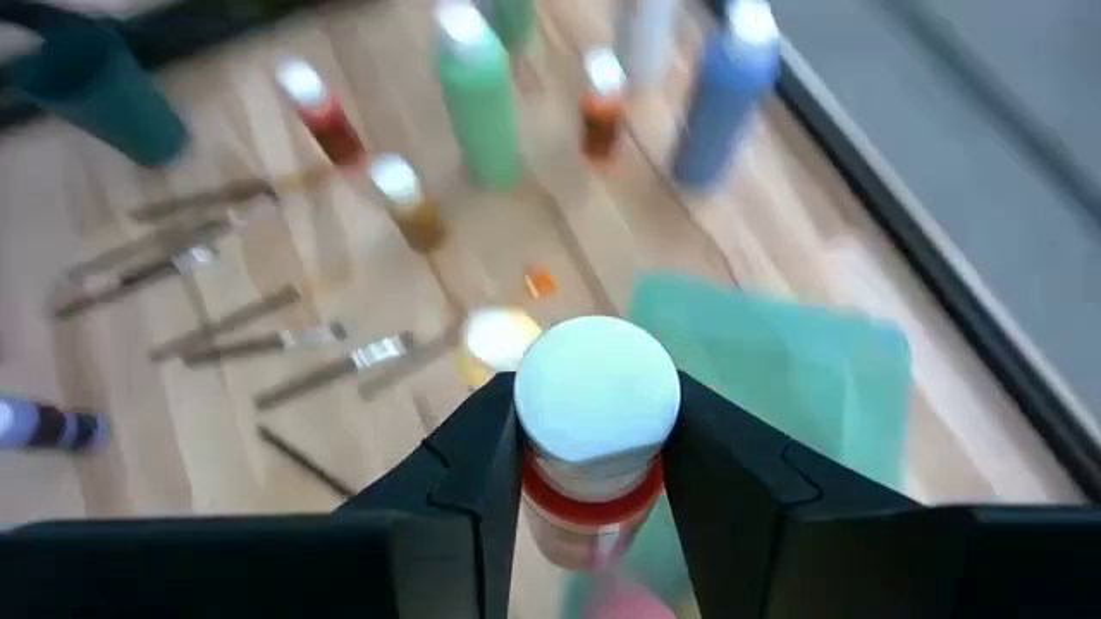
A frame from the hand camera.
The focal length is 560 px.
- the small red bottle near column 319, row 109 distance from viewpoint (centimetres): 43.3
- estimated depth of the white cap near column 597, row 384 (centimetres): 9.0
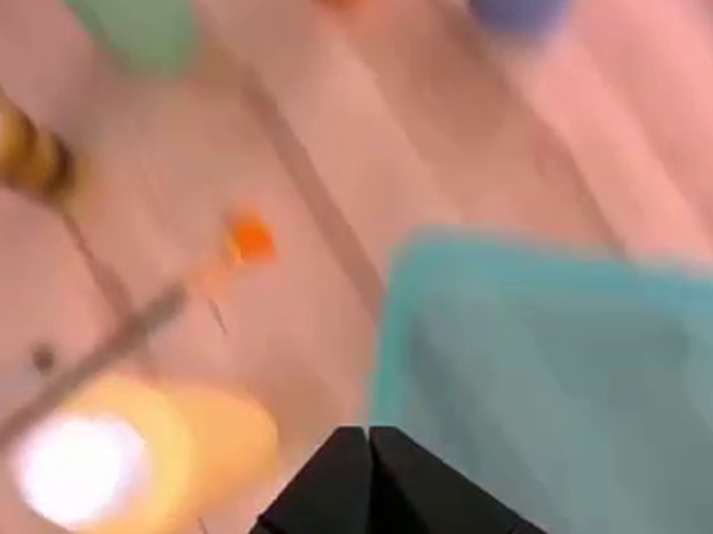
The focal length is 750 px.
- the white cap near column 81, row 461 distance from viewpoint (centimetres): 19.1
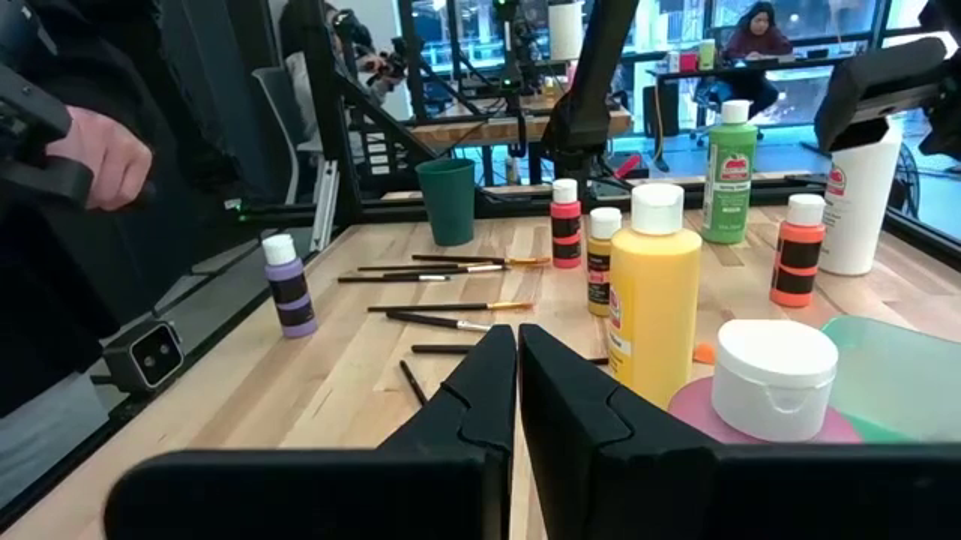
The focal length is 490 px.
- the tall yellow bottle near column 655, row 248 distance from viewpoint (centimetres): 25.9
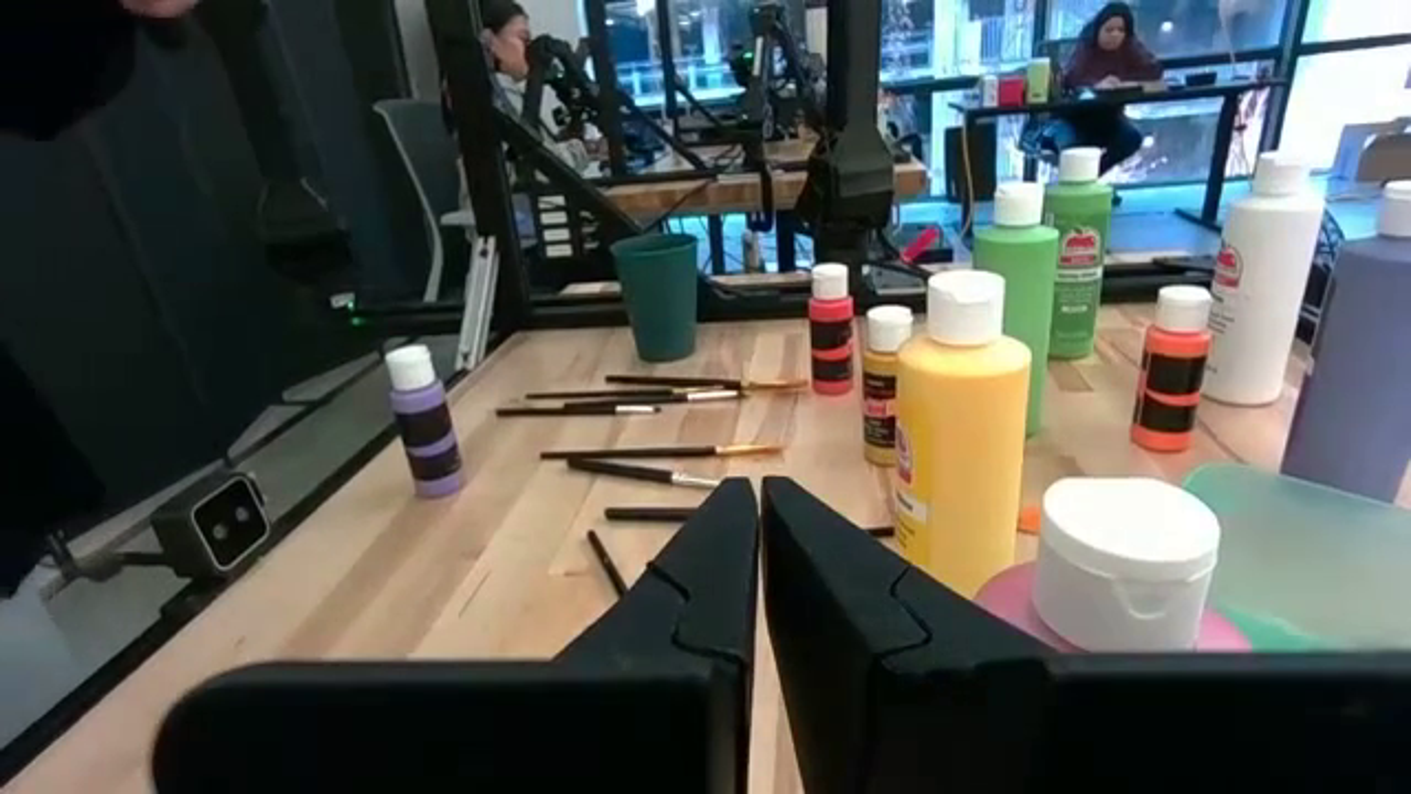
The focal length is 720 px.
- the tall white bottle near column 1275, row 217 distance from viewpoint (centimetres): 44.3
